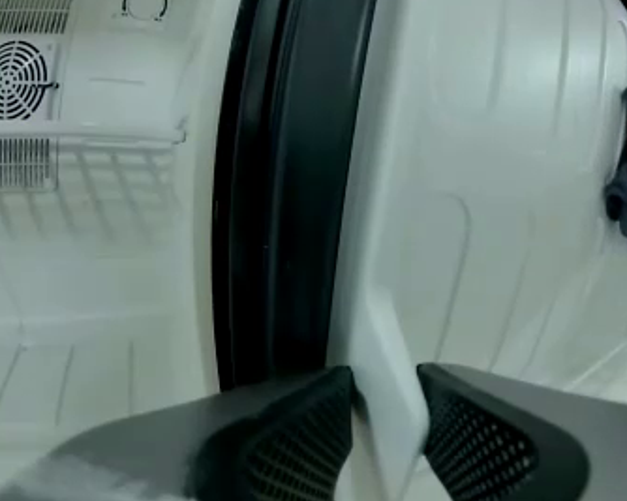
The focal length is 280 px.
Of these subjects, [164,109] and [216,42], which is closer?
[216,42]

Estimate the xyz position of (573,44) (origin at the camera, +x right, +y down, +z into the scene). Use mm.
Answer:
(158, -131, 103)

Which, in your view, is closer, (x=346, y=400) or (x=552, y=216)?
(x=346, y=400)

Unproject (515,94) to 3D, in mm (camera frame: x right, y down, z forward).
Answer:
(94, -75, 101)

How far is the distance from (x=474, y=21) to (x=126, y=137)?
0.317m

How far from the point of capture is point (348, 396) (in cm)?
10.3

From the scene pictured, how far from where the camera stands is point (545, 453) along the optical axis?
3.8 centimetres

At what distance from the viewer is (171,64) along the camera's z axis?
0.251 m

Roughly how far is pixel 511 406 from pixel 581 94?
194 millimetres

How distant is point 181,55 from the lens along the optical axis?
0.251 metres

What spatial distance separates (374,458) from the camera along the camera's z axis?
10.1 cm

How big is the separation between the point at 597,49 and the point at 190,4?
373 millimetres

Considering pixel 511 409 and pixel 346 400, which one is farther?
pixel 346 400

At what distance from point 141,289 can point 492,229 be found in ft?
1.161

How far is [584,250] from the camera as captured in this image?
0.472 feet

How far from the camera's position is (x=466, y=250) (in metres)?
0.123

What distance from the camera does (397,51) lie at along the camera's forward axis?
7.2cm
